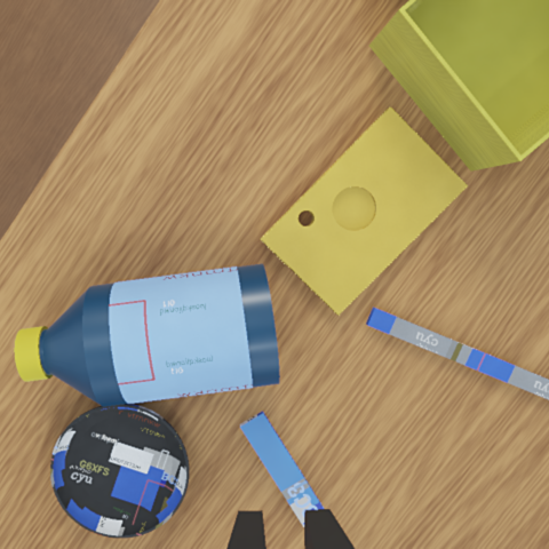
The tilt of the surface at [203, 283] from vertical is 29°.
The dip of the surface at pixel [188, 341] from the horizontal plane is 4°.
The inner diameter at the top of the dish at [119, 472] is 8.3 cm.
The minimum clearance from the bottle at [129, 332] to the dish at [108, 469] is 1.1 cm.
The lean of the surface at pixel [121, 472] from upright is 90°.
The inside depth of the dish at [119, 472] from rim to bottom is 1.4 cm.
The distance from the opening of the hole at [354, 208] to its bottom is 0.3 cm.
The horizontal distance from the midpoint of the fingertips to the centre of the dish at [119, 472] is 11.8 cm.
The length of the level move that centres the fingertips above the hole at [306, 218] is 7.5 cm.
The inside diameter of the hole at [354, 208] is 2.7 cm.
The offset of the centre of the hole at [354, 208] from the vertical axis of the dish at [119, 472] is 21.6 cm.
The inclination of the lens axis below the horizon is 82°.
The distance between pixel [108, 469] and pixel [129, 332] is 12.4 cm.
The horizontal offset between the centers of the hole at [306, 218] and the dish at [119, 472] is 19.3 cm.
